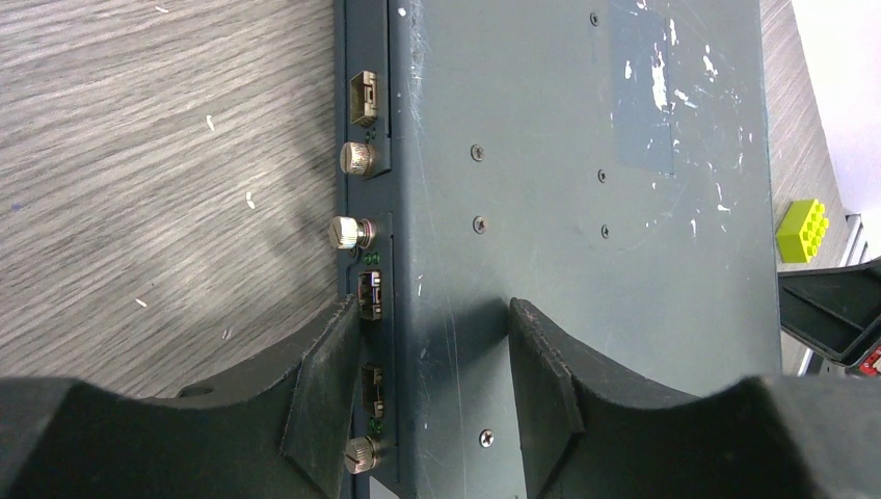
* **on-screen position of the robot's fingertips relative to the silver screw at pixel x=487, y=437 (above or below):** above
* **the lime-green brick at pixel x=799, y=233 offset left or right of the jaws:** 33.4 centimetres to the right
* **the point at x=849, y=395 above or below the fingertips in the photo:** below
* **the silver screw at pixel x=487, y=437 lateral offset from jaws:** 1.8 centimetres to the right
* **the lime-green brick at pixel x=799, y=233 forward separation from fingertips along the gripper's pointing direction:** 19.4 centimetres
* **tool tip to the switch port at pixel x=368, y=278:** 2.4 centimetres
